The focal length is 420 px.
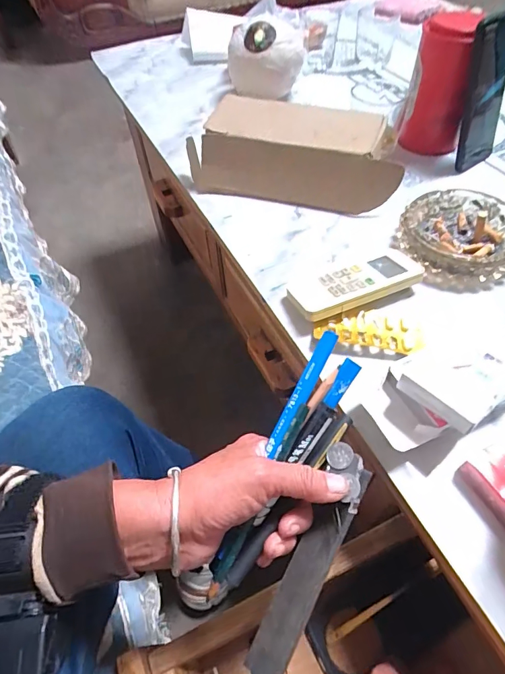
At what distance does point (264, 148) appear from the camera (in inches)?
19.64

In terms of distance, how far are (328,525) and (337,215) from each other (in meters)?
0.365

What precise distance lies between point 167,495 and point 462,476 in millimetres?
211

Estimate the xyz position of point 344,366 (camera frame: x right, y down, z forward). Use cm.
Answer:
(6.5, 2.1, 29.7)

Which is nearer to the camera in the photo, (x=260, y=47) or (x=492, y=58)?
(x=492, y=58)

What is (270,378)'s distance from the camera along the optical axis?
0.565 meters

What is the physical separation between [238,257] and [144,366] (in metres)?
0.648

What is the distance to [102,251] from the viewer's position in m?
1.227

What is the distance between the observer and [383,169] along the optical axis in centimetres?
47.9

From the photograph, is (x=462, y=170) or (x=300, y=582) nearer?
(x=300, y=582)

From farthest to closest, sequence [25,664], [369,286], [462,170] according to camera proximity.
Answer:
[462,170], [369,286], [25,664]

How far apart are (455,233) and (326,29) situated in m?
0.696

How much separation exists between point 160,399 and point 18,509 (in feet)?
2.599

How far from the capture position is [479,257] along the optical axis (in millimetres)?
420

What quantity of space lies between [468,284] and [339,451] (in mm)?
255

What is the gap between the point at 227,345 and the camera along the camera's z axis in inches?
39.05

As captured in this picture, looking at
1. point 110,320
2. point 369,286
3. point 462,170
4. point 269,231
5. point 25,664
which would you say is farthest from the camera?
point 110,320

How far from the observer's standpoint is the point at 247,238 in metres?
0.488

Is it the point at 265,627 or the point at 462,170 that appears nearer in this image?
the point at 265,627

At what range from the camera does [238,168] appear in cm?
51.9

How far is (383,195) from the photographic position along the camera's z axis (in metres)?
0.494

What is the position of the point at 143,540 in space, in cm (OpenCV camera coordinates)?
(-6.7, 12.4, 25.4)

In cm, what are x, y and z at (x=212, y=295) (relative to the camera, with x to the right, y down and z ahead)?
(-10.0, -10.4, 104.3)
